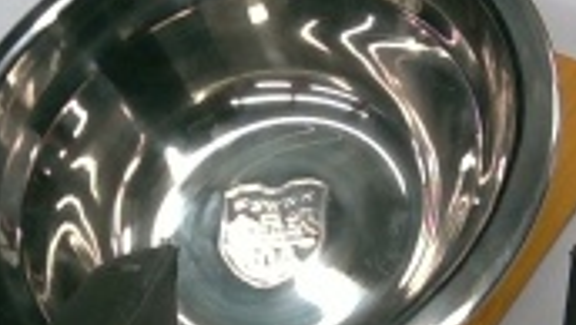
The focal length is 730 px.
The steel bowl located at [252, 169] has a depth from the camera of 0.200 m.
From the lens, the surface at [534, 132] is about 0.131 m away.
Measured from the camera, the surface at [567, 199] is 0.174 m away.
